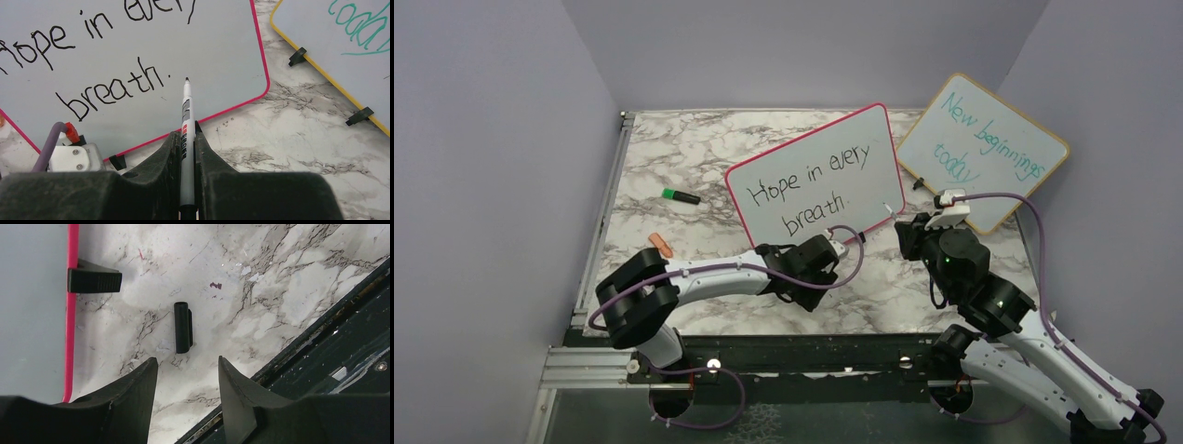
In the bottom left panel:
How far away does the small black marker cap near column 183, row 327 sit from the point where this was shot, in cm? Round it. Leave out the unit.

16

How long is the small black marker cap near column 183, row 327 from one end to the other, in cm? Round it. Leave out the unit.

4

